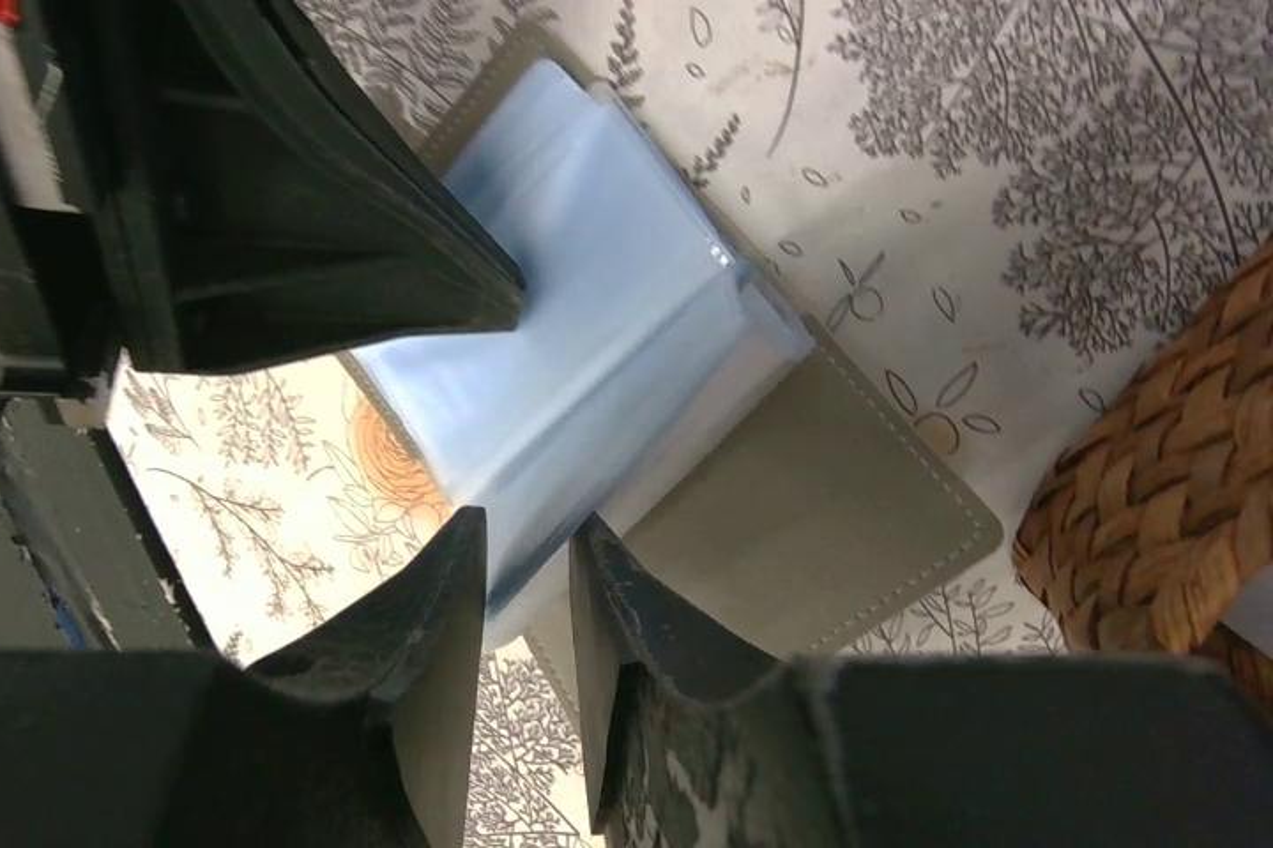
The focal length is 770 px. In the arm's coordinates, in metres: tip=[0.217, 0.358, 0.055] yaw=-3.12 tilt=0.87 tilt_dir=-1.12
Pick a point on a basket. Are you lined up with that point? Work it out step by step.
Basket: at (1144, 534)
Going straight down, the gripper lands at: (593, 496)
Gap right in the picture ≈ 0.095 m
Gap up in the picture ≈ 0.009 m, after correcting for the viewing angle (in raw pixels, the point is below the landing spot)
Picture right, in the arm's axes = (cos(yaw), sin(yaw)) = (cos(-3.12), sin(-3.12)) = (-1.000, -0.022)
Picture up, in the arm's axes = (-sin(yaw), cos(yaw)) = (0.022, -1.000)
Move = gap right × picture right + gap up × picture up = 0.095 × (-1.000, -0.022) + 0.009 × (0.022, -1.000) = (-0.095, -0.011) m
Goal = tip + move = (0.217, 0.358) + (-0.095, -0.011) = (0.122, 0.347) m
Length of the move = √((-0.095)² + (-0.011)²) = 0.096 m
Lined up (within 0.02 m)? 0.096 ≥ 0.02, so no
